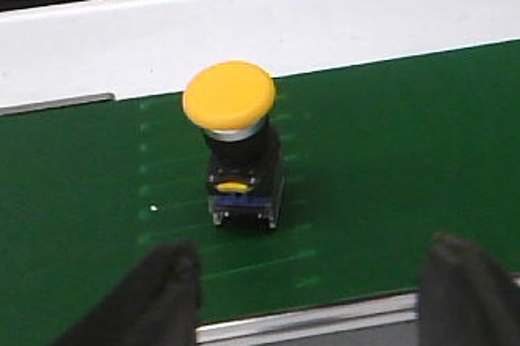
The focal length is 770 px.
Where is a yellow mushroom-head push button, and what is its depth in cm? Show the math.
Position in the image: (229, 100)
Edges: (226, 63), (240, 218)
Apparent span = √((240 - 226)² + (218 - 63)²) = 156 px
True span ≈ 7.1 cm
Depth = focal length × true span / apparent span = 770 × 7.1 / 156 = 35.0 cm
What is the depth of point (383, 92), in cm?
41.4
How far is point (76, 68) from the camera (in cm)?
54.8
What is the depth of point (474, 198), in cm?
36.0
